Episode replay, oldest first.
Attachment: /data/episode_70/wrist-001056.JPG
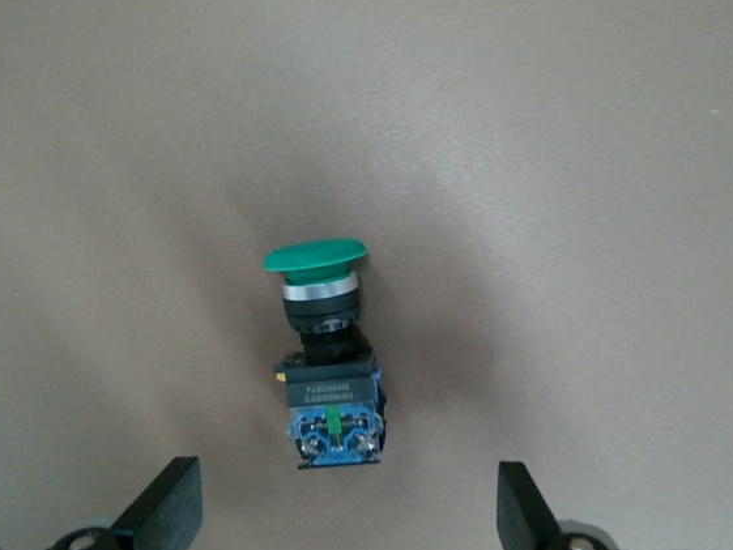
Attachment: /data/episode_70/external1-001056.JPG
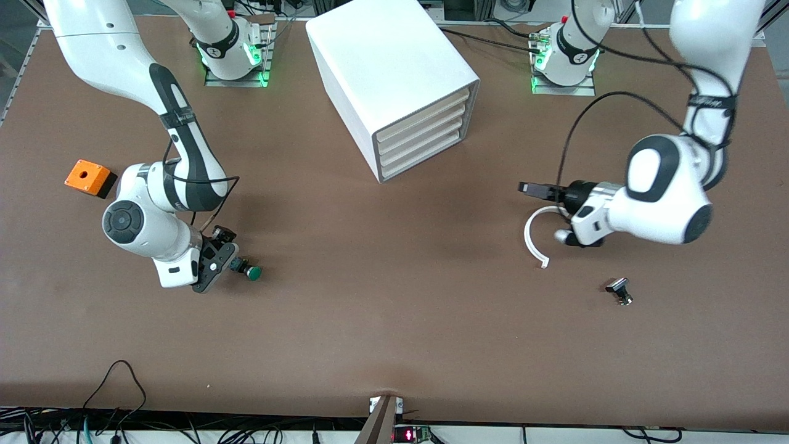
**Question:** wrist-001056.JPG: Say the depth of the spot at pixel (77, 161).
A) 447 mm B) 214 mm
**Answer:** B

